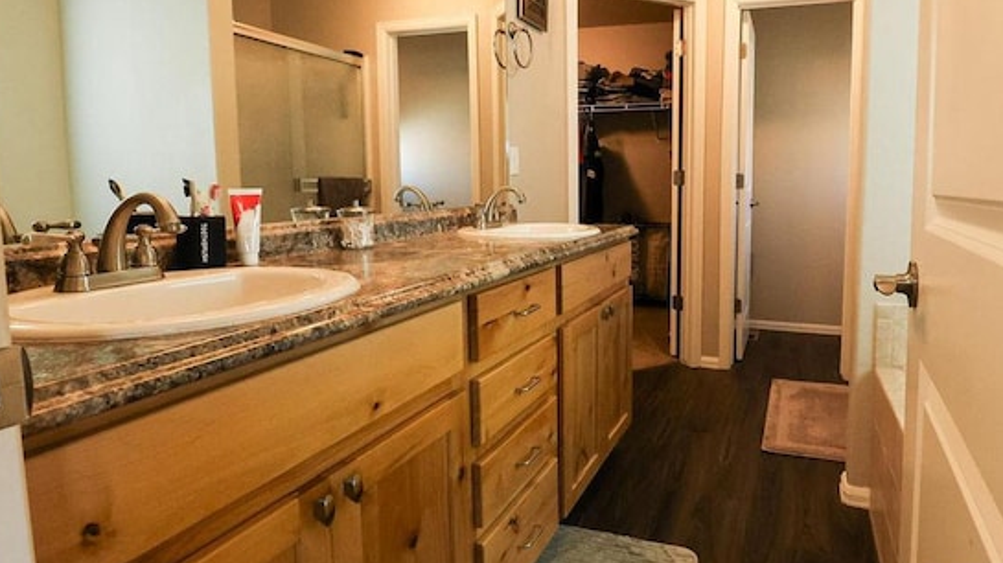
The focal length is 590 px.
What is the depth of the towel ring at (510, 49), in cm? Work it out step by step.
Opposite edges: (505, 20), (506, 72)
Real span: about 20.6 cm
Apparent span = sqrt((506 - 505)^2 + (72 - 20)^2) = 52 px
Depth = focal length * real span / apparent span = 590 * 20.6 / 52 = 233.7 cm
